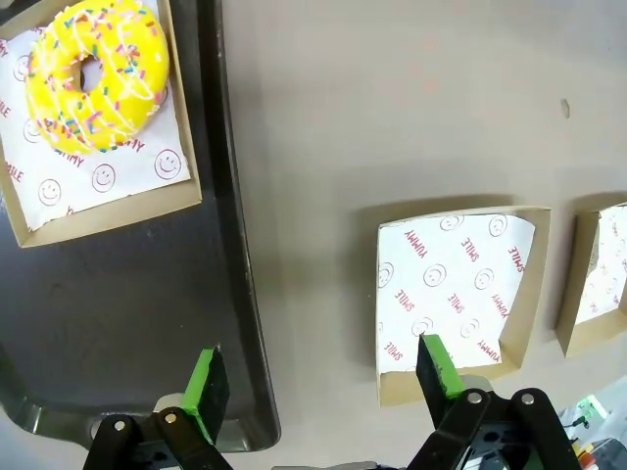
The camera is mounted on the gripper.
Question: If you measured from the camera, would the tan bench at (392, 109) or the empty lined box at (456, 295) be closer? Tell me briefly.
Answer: I'd say the tan bench.

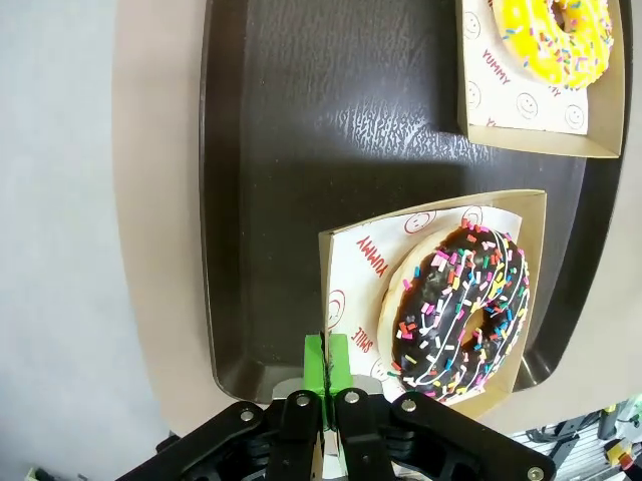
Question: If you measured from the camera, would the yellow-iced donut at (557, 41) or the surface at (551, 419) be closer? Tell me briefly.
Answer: I'd say the yellow-iced donut at (557, 41).

